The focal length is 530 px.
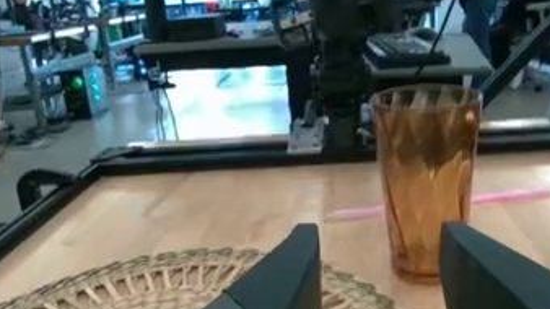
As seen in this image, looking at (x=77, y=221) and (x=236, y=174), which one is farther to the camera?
(x=236, y=174)

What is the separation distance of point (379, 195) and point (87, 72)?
4.918m

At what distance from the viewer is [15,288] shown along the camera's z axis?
1.684 ft

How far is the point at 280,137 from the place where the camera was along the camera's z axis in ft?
2.797

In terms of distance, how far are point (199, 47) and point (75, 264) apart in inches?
28.78

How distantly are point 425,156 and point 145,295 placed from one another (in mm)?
267

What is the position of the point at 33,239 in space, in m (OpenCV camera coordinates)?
(-0.267, 0.095, 0.616)

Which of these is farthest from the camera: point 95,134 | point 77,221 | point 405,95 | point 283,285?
point 95,134

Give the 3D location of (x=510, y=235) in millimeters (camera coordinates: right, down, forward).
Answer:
(234, 80, 503)

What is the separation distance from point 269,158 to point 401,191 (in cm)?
37.2

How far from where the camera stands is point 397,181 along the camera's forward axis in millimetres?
417

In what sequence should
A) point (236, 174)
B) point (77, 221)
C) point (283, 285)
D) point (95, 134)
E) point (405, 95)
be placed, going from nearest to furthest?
point (283, 285)
point (405, 95)
point (77, 221)
point (236, 174)
point (95, 134)

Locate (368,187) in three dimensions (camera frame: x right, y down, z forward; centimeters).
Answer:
(12.0, 4.2, 66.1)

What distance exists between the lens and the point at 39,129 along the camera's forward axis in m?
4.674

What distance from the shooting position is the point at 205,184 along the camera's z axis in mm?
735

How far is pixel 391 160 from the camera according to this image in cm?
41.4

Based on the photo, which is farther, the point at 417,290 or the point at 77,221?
the point at 77,221

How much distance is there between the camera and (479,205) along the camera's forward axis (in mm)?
573

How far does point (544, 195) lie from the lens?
0.576 metres

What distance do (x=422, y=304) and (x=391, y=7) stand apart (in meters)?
0.316

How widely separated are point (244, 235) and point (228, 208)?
0.264ft

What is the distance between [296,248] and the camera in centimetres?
9.3

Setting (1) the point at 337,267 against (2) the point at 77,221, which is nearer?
(1) the point at 337,267
